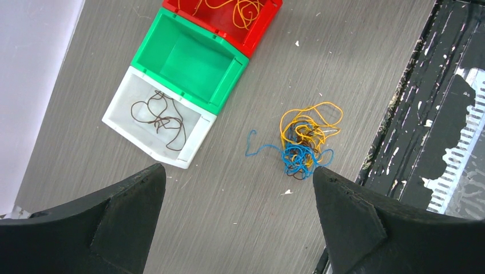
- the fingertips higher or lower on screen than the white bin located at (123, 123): lower
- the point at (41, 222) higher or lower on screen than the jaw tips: lower
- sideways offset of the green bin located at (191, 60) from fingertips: left 10.2 cm
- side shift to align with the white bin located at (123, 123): left 23.3 cm
